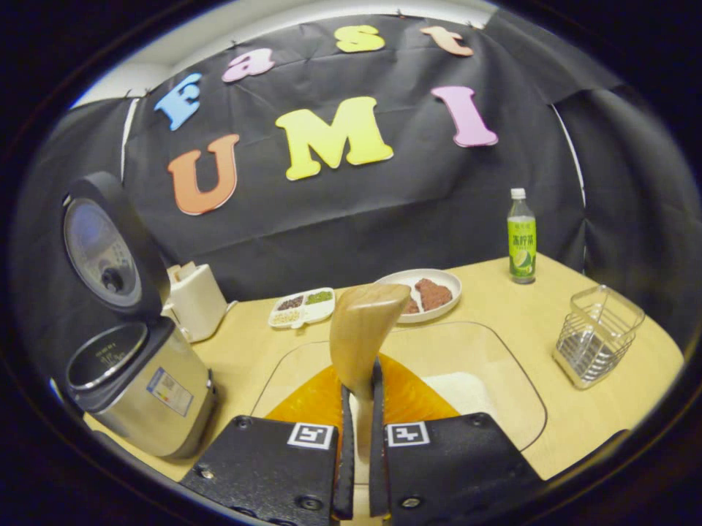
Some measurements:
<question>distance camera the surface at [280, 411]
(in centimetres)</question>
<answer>7.7 centimetres</answer>
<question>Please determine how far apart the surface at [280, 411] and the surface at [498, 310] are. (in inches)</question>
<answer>16.2 inches</answer>
